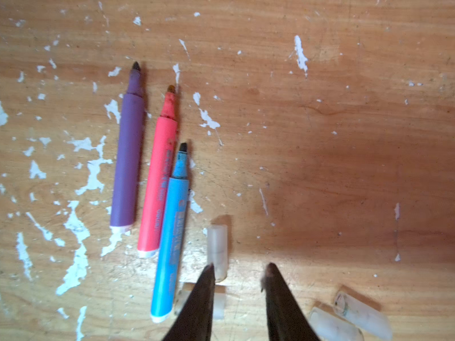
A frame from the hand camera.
Would turning the camera left swing it away from or toward the purple pen @ column 127, row 159? -> Toward.
Suppose the image is a map with north at the top. Is the pink-red pen @ column 158, row 182 north of the blue pen @ column 171, row 236? -> Yes.
If the purple pen @ column 127, row 159 swapped spots with whatever lies at the centre of the frame, would the centre item head left or right? -> Left.
